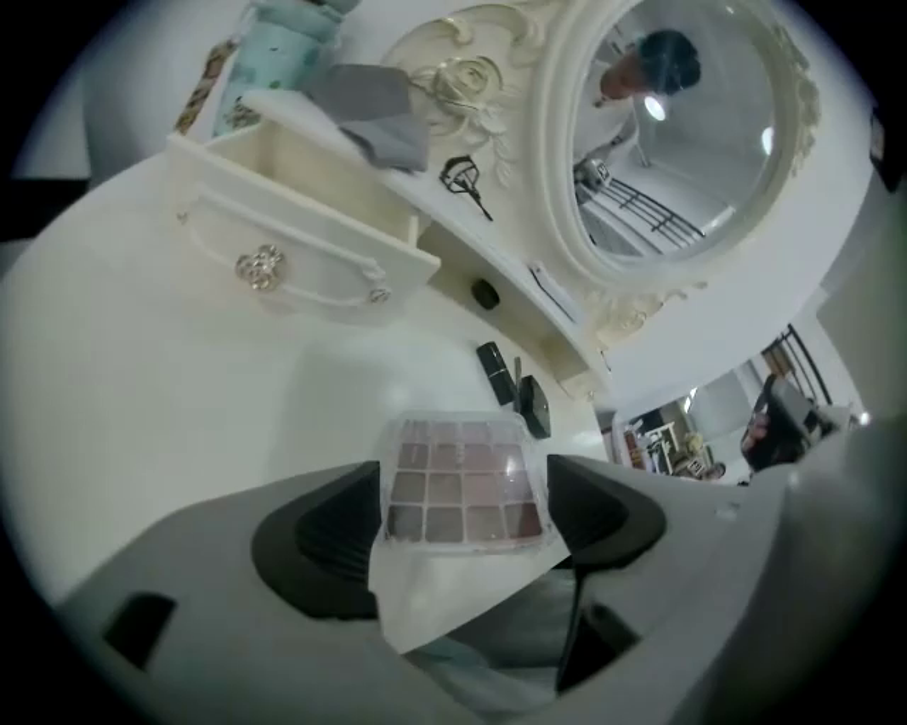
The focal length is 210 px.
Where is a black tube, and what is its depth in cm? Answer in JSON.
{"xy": [495, 373], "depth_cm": 24.3}
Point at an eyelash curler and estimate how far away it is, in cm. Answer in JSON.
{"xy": [465, 179], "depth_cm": 18.0}
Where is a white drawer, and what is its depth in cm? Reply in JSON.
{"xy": [301, 249], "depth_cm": 8.5}
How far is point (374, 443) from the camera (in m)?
0.13
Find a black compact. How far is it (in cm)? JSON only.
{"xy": [534, 405], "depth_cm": 24.8}
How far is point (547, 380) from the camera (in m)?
0.40
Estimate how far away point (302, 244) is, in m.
0.08
